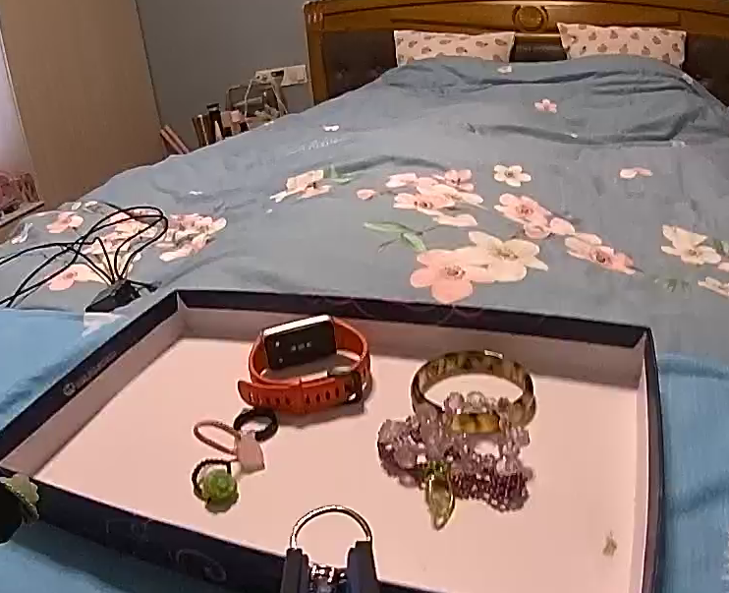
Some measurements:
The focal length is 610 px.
- distance camera the spot at pixel <108, 106>
(Unit: cm) Format: JSON
- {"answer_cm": 261.2}
- How far from the camera would you say the spot at pixel <100, 547> is in cm? Format: JSON
- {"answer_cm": 22.6}
- Say the depth of the spot at pixel <285, 412>. (Unit: cm) Format: JSON
- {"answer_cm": 30.3}
- For my depth test, please say which of the spot at pixel <644, 361> and the spot at pixel <89, 326> is the farther object. Format: JSON
- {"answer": "spot at pixel <89, 326>"}
- I need to know which of the spot at pixel <582, 309> and the spot at pixel <68, 449> is farther from the camera. Format: JSON
- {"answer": "spot at pixel <582, 309>"}
- Checking: how far is the spot at pixel <644, 361> from the spot at pixel <108, 106> in cm? Format: JSON
- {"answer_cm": 285.1}
